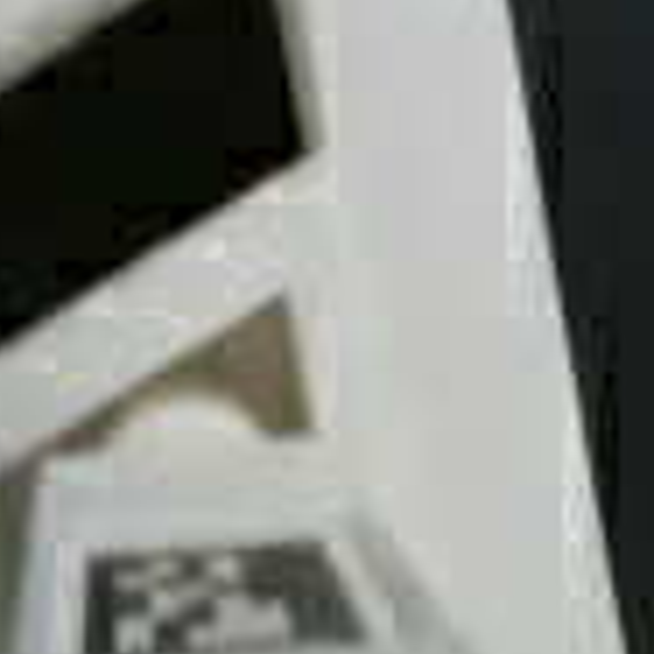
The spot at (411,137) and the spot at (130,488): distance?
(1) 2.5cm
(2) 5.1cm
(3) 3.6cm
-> (3) 3.6cm
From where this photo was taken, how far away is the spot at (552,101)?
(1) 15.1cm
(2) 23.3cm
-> (1) 15.1cm
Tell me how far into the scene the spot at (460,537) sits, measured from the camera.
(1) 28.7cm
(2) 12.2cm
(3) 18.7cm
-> (2) 12.2cm
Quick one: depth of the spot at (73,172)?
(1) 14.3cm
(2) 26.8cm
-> (1) 14.3cm
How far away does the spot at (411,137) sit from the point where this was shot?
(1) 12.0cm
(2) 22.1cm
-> (1) 12.0cm
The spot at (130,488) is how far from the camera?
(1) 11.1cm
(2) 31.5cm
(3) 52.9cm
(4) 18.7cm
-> (1) 11.1cm
